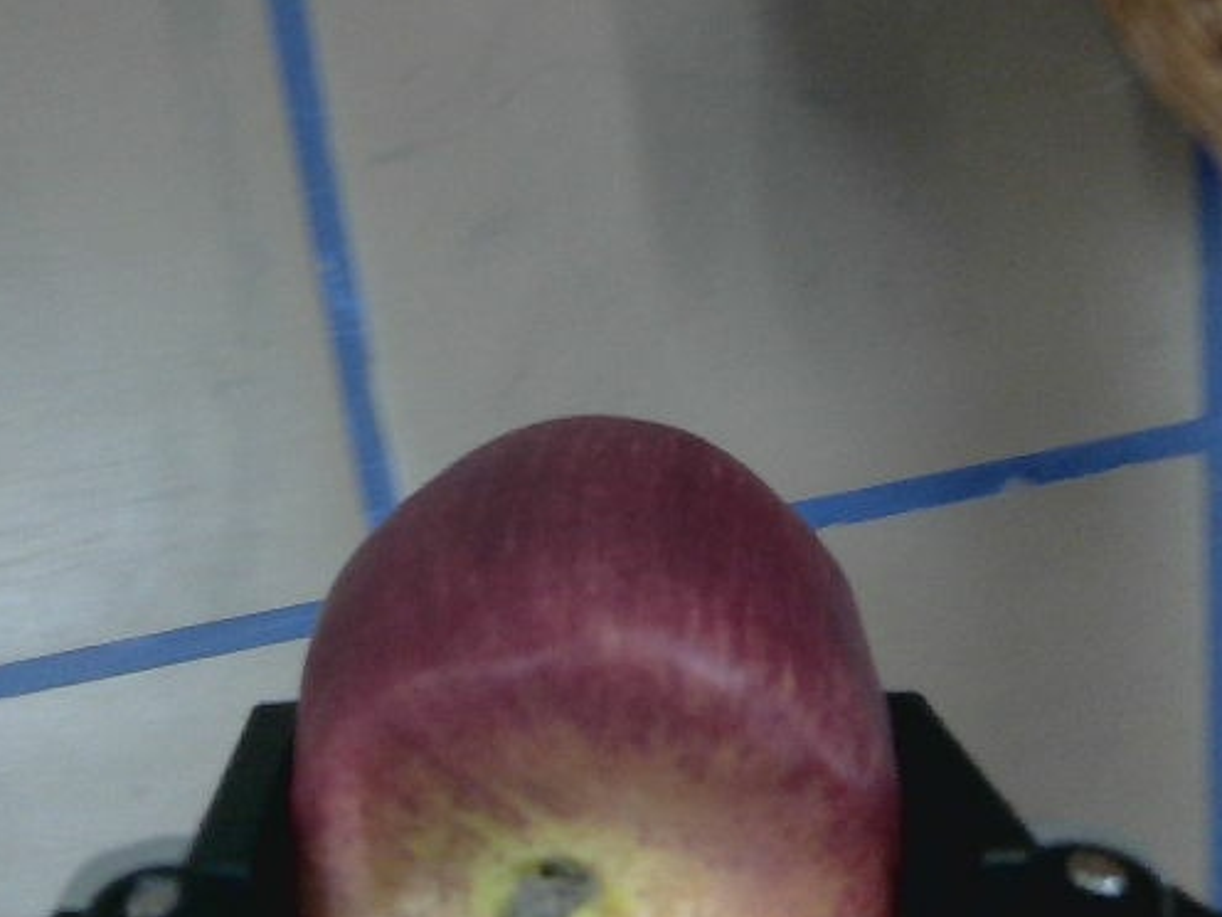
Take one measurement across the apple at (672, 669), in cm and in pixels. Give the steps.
Physical size ~ 6.6 cm
Endpoints: (304, 669), (873, 669)
Size in pixels = 873 - 304 = 569 px
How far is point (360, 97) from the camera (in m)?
0.289
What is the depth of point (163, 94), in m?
0.285
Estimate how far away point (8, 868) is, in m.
0.323
